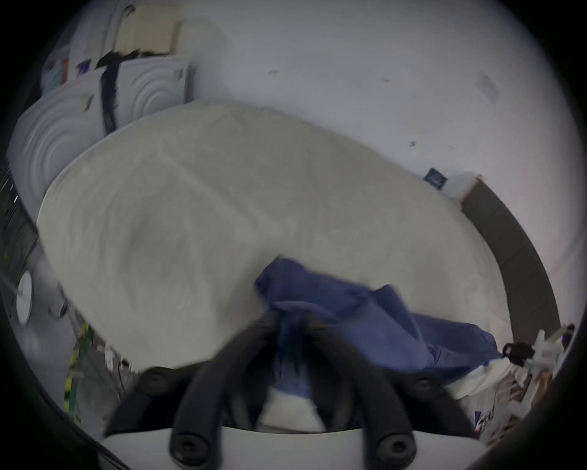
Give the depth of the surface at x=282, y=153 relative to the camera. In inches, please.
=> 18 inches
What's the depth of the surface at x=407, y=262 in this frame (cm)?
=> 32 centimetres
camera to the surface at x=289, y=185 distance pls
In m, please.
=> 0.35 metres
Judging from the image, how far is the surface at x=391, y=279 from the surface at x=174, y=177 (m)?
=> 0.45 metres
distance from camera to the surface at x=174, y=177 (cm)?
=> 28 centimetres
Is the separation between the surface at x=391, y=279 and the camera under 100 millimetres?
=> No
